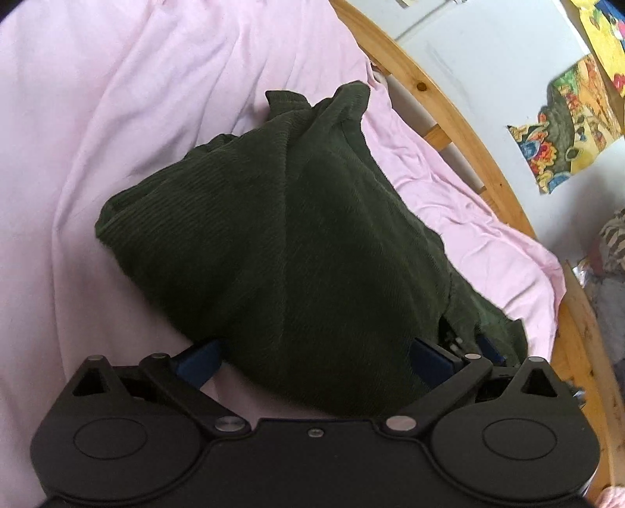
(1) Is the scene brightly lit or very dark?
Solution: Fairly bright, with soft light.
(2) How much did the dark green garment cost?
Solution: The photo doesn't show what the garment cost, so I can't tell.
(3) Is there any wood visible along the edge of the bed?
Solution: Yes, a wooden frame runs along the edge of the bed.
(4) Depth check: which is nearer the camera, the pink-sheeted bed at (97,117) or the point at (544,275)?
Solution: the pink-sheeted bed at (97,117)
